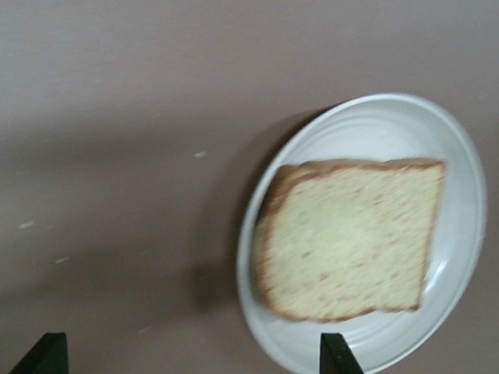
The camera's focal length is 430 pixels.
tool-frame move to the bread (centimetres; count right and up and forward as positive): 10.3, 0.8, 14.3
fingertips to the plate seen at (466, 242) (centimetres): 26.8
